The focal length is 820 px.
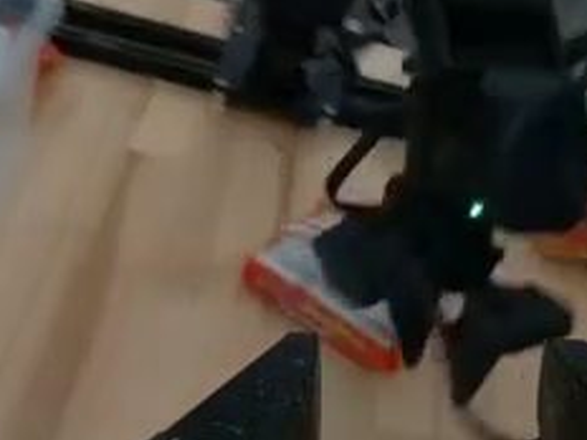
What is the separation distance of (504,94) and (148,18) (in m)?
0.56

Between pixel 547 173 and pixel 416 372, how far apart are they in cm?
26.6

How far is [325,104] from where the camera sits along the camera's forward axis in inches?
32.42

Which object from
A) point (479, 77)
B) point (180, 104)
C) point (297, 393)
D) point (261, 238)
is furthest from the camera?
point (180, 104)

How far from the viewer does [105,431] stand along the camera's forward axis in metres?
0.53

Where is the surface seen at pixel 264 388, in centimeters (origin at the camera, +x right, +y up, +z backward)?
(-0.3, -1.8, -8.7)

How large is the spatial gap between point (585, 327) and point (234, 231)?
315 mm

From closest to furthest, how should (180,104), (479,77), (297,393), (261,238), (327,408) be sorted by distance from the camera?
(297,393)
(479,77)
(327,408)
(261,238)
(180,104)

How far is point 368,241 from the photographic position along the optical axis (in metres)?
0.47

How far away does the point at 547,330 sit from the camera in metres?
0.45

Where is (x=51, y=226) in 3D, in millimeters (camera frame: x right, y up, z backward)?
(-184, -5, -648)

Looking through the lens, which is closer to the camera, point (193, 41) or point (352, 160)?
point (352, 160)

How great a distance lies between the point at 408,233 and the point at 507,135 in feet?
0.34

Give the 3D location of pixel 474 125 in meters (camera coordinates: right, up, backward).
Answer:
(0.092, 0.048, -0.408)

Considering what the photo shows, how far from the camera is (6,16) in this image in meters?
0.66

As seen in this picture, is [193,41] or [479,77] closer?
[479,77]

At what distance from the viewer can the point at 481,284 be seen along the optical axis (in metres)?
0.47

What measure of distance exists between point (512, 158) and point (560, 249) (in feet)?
1.27

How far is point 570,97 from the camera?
1.288 feet

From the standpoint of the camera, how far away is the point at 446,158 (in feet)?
1.41

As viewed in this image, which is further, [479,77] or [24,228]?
[24,228]

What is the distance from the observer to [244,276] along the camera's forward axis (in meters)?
0.65

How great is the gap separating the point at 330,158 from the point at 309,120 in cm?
5.3
